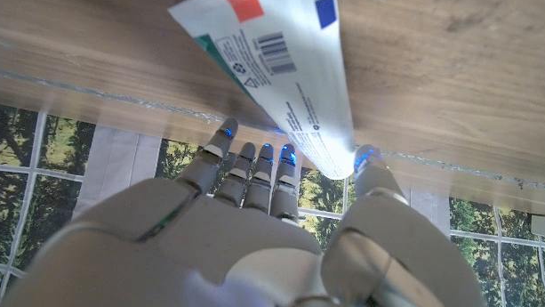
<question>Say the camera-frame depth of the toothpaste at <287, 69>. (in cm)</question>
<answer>8.1 cm</answer>
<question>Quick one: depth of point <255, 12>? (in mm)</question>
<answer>66 mm</answer>
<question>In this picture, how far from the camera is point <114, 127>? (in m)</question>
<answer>0.450 m</answer>
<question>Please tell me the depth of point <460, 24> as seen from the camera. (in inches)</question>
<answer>2.4 in</answer>
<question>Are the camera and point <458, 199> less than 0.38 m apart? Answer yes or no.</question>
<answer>no</answer>
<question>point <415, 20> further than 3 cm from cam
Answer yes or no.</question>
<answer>yes</answer>
